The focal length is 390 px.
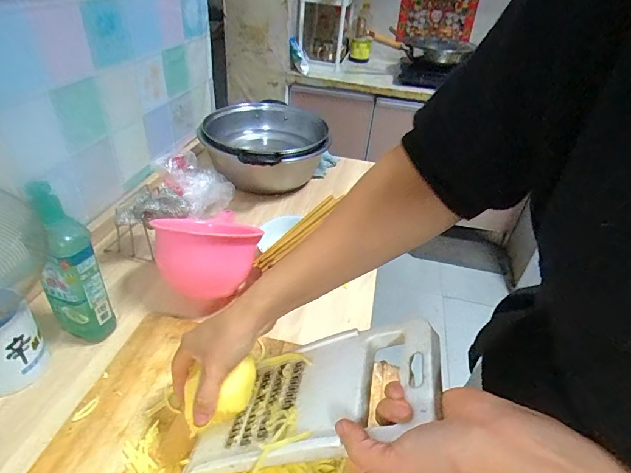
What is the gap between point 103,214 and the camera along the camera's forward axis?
0.674 m

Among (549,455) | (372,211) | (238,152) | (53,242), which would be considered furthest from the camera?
(238,152)

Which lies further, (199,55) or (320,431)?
(199,55)

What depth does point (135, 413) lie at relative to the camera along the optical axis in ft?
1.369

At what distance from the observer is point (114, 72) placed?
65.9 cm

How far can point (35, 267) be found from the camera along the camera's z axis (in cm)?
44.0

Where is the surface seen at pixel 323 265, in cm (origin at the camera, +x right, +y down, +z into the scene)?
(0.7, 2.5, 32.6)

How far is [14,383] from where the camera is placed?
436mm

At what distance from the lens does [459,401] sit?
0.238 metres

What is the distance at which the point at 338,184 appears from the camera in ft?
3.053

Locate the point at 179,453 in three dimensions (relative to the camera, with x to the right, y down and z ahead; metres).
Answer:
(-0.136, 0.217, 0.387)

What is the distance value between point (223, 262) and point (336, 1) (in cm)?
154.4

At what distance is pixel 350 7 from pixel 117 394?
1.866 meters

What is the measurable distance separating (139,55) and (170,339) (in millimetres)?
533

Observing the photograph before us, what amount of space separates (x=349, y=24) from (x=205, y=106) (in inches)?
43.17

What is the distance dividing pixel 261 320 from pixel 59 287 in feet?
0.935

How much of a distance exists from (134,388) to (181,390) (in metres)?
0.094

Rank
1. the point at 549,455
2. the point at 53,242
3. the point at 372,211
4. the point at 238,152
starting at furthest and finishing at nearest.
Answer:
the point at 238,152
the point at 53,242
the point at 372,211
the point at 549,455

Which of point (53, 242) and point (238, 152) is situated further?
point (238, 152)

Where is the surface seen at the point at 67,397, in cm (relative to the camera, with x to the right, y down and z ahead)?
(-29.2, 19.0, 45.4)

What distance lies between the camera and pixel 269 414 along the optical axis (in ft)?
1.072

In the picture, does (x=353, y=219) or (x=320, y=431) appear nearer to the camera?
(x=320, y=431)

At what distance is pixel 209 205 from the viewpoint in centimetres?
72.0
